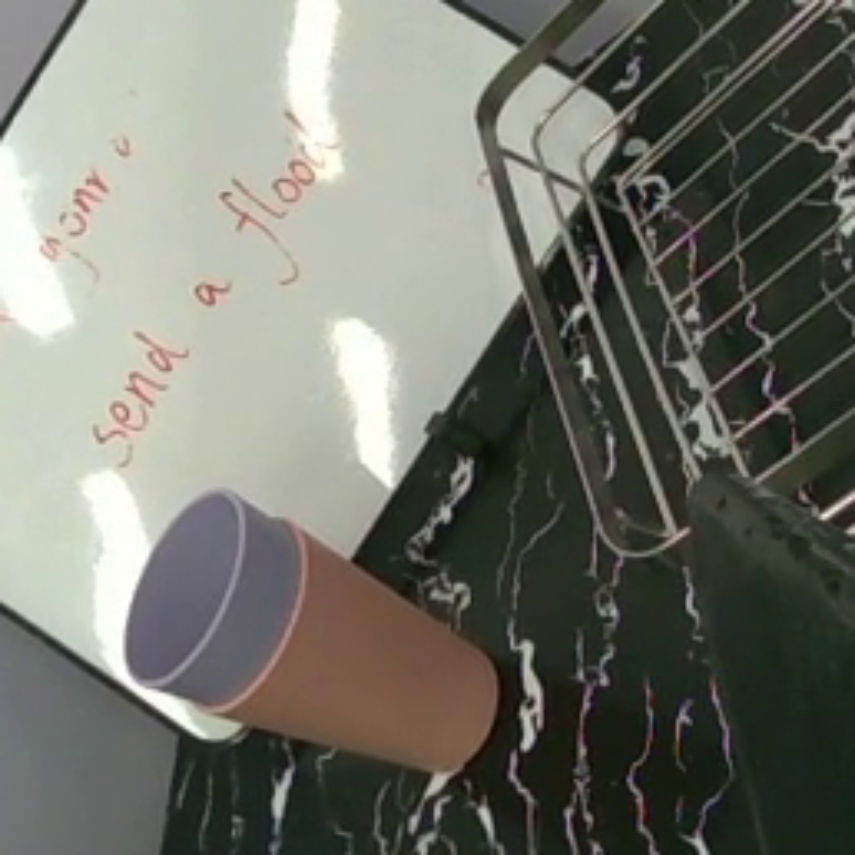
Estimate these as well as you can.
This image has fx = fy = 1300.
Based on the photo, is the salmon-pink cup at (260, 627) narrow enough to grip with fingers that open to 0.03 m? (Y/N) N
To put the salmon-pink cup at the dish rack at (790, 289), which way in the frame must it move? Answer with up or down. up
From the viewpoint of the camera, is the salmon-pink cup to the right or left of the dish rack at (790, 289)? left
